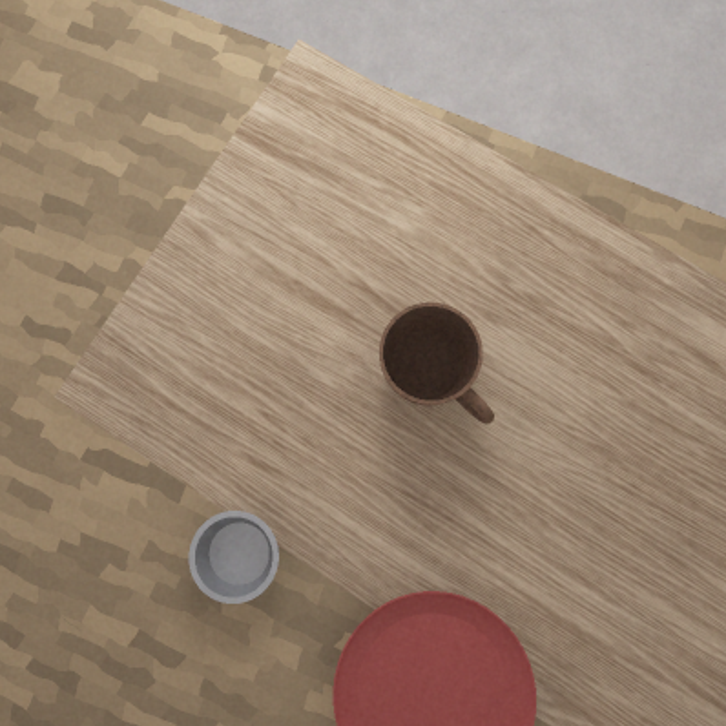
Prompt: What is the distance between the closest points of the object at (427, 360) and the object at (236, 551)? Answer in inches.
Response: Approx. 5.7 inches

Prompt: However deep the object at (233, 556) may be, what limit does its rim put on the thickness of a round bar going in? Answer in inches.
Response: Approx. 2.4 inches

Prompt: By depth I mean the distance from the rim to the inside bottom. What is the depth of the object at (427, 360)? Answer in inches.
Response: Approx. 2.4 inches

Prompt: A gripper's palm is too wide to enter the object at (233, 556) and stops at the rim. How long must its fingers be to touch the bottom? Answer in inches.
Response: Approx. 0.9 inches

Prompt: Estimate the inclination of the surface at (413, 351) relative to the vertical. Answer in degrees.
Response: Approx. 90 degrees

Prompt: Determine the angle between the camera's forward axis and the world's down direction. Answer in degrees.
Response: Approx. 8 degrees

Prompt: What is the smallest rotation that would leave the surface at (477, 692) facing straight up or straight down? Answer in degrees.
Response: Approx. 0 degrees

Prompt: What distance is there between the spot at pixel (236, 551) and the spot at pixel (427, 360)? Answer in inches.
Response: Approx. 8.6 inches

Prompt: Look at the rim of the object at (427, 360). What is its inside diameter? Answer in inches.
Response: Approx. 2.8 inches

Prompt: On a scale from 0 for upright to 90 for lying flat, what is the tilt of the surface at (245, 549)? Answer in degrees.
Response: Approx. 90 degrees

